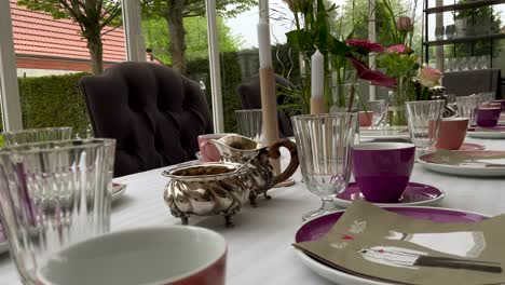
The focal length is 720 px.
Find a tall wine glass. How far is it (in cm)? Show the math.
Position in the image: (325, 154)
Endpoints: (322, 214), (327, 113)
Apparent span = √((327 - 322)² + (214 - 113)²) = 101 px
Actual span ≈ 13.6 cm
Distance = focal length · actual span / apparent span = 720 · 13.6 / 101 = 97.0 cm
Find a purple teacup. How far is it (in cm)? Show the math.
Position in the image: (383, 170)
Endpoints: (364, 195), (403, 143)
Apparent span = √((403 - 364)² + (195 - 143)²) = 65 px
Actual span ≈ 9.2 cm
Distance = focal length · actual span / apparent span = 720 · 9.2 / 65 = 101.9 cm
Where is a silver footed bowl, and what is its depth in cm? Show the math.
Position in the image: (206, 190)
Endpoints: (163, 194), (249, 185)
Apparent span = √((249 - 163)² + (194 - 185)²) = 86 px
Actual span ≈ 11.4 cm
Distance = focal length · actual span / apparent span = 720 · 11.4 / 86 = 95.4 cm
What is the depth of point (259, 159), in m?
1.070
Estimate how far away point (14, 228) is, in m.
0.717
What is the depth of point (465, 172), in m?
1.197
